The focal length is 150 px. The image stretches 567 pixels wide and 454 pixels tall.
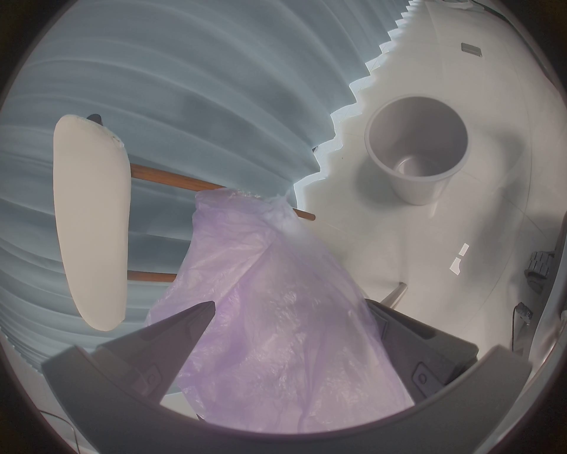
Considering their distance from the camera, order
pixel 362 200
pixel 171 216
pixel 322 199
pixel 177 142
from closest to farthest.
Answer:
pixel 177 142 → pixel 171 216 → pixel 362 200 → pixel 322 199

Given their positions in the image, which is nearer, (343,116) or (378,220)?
(378,220)

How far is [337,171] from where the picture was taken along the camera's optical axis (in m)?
0.60

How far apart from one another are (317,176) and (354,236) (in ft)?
1.03

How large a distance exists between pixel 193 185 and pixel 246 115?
0.24 meters

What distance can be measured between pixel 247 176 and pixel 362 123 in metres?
0.54

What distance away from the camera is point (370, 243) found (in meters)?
0.47

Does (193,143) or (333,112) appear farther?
(333,112)

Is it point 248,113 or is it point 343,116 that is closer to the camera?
point 248,113

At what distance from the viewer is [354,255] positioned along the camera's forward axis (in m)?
0.50

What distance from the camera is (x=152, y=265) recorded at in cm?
39.1

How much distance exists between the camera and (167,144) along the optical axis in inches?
12.38

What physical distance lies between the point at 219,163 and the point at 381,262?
59.4 centimetres

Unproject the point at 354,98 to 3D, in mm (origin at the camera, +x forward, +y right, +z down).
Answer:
(508, 310, -562)

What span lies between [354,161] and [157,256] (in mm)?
797

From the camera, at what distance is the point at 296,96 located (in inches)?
15.54

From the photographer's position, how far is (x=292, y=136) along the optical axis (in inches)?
20.80

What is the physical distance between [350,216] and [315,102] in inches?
18.31

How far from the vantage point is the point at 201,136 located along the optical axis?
0.39 meters

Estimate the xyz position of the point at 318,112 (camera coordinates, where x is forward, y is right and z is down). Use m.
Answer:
(0.483, 0.132, -0.428)

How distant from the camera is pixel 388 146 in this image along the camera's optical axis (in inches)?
13.63

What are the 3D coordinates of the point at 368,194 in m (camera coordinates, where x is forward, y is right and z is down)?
(0.498, 0.304, -0.117)

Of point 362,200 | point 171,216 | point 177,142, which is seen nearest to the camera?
point 177,142
